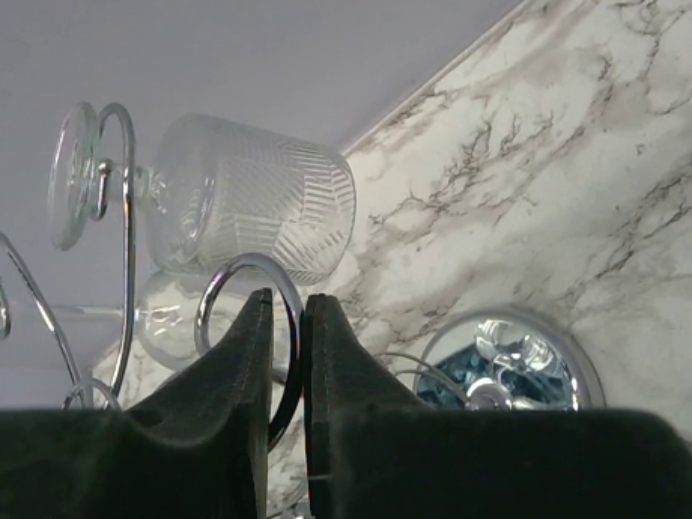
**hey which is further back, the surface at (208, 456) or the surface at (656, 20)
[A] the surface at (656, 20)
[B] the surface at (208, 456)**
[A]

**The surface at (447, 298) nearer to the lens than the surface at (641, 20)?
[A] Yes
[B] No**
[B]

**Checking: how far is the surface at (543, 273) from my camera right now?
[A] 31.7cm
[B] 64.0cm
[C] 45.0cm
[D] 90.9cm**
[C]

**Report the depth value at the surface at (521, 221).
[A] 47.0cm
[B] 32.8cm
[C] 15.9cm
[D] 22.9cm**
[A]

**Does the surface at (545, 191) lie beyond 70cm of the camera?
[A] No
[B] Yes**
[A]

